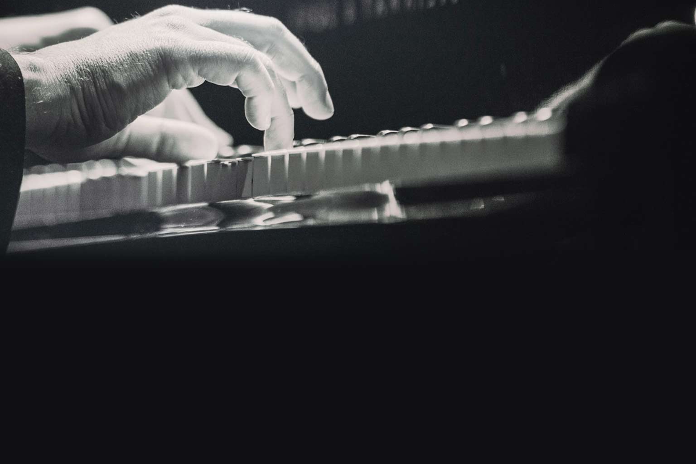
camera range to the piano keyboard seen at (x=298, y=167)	44.4 cm
